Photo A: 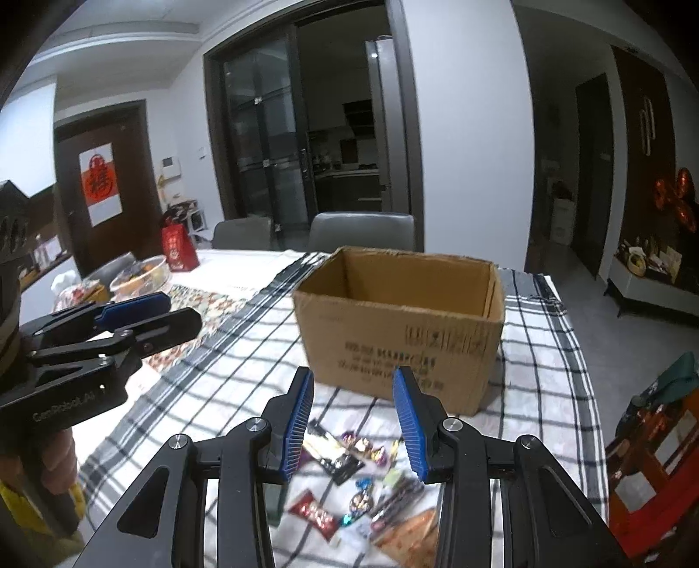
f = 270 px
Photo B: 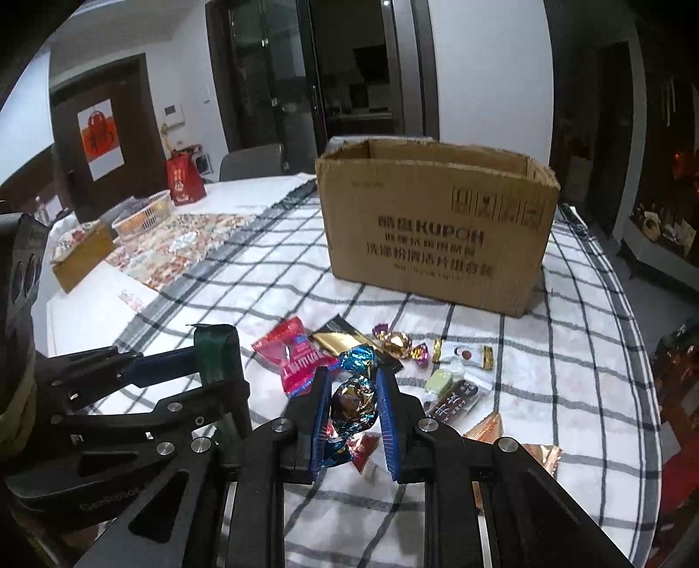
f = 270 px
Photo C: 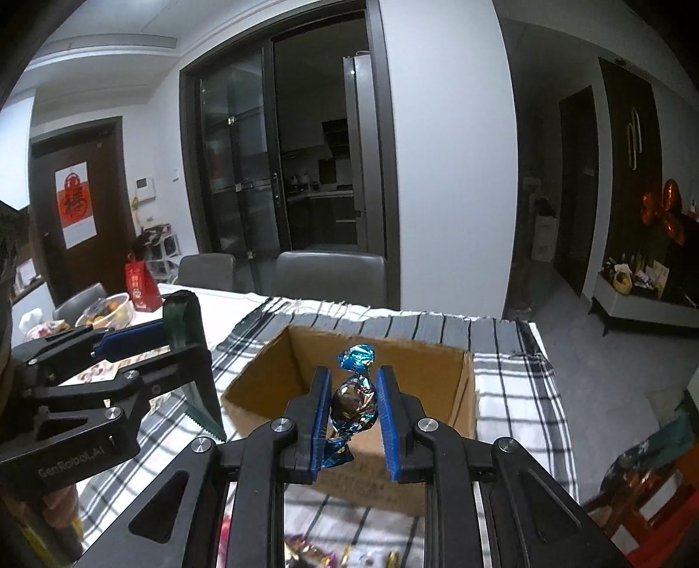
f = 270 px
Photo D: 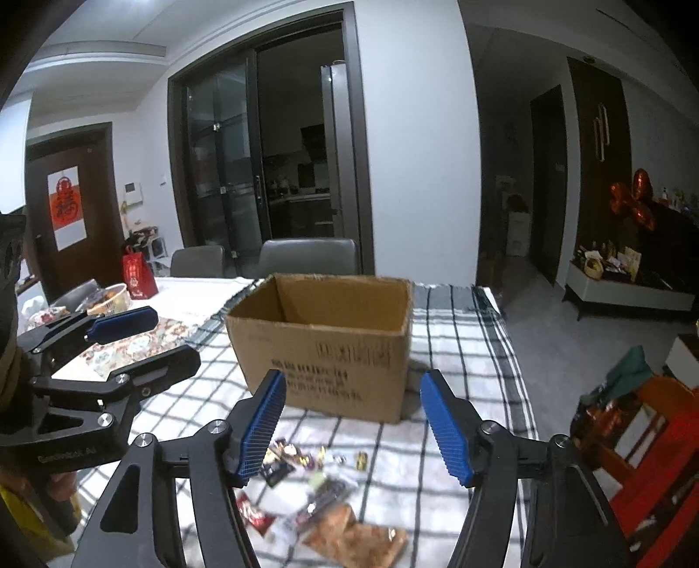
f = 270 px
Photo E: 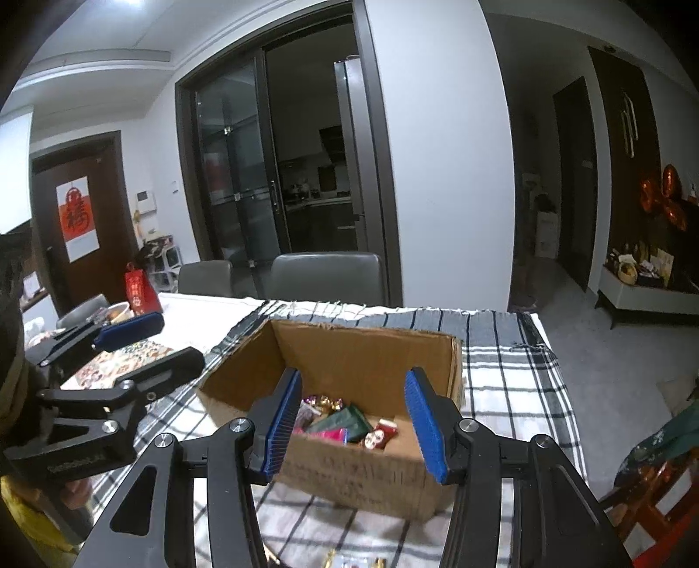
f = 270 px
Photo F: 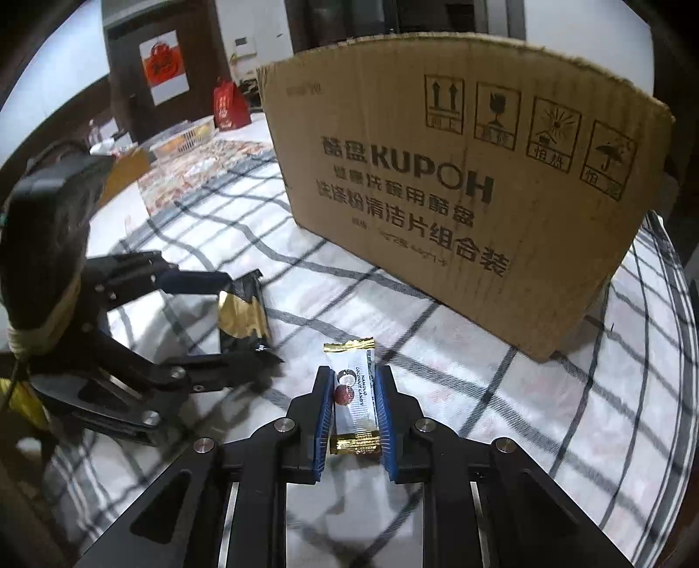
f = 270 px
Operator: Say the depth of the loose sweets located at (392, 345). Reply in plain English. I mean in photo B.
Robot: Approximately 23.8 centimeters.
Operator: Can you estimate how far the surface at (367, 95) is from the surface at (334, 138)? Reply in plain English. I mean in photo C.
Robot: roughly 226.5 centimeters
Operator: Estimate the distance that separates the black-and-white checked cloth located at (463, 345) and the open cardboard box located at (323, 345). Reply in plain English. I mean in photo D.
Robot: Close to 30.2 centimeters.
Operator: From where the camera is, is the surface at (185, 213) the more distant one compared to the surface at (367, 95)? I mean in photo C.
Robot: yes
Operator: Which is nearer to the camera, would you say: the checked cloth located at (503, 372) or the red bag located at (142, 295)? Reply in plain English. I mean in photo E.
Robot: The checked cloth sits closer.
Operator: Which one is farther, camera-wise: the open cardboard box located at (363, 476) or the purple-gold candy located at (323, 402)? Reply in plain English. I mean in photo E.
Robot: The more distant is the purple-gold candy.
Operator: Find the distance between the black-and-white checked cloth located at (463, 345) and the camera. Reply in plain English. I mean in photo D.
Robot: Roughly 47.2 centimeters from the viewpoint.
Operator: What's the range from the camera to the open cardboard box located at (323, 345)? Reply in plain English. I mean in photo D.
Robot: It's about 29.1 centimeters away.
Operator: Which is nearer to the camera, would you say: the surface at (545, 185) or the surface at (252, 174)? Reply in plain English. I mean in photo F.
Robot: Going with the surface at (545, 185).
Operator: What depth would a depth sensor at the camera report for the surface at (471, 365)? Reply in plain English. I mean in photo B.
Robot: Close to 22.1 centimeters.
